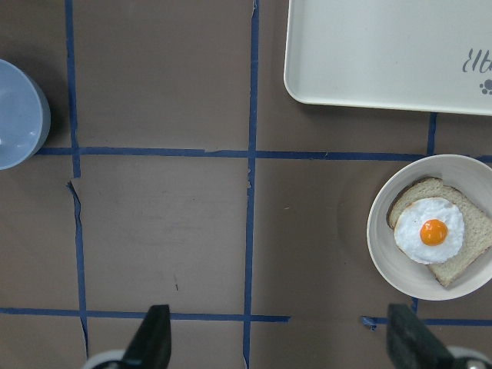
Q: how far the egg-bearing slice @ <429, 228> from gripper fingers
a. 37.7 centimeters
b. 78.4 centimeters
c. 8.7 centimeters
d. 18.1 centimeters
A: a
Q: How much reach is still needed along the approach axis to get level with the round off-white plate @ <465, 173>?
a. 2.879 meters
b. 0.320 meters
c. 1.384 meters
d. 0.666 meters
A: b
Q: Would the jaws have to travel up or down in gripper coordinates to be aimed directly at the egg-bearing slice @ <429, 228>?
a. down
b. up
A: a
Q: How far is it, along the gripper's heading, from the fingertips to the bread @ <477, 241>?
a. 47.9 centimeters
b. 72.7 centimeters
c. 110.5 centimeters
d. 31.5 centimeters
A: d
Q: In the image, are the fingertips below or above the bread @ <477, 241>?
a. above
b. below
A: b
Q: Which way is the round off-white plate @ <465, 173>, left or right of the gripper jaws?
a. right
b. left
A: a
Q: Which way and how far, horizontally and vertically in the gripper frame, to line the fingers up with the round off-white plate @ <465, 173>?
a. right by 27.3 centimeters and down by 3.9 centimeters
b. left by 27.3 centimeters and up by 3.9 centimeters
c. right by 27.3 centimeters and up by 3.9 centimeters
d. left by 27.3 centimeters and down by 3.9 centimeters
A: c
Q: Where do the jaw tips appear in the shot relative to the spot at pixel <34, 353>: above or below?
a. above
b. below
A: a
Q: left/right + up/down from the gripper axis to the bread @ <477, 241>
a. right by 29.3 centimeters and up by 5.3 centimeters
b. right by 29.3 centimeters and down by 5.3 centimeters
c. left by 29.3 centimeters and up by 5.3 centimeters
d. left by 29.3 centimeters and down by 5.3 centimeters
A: b
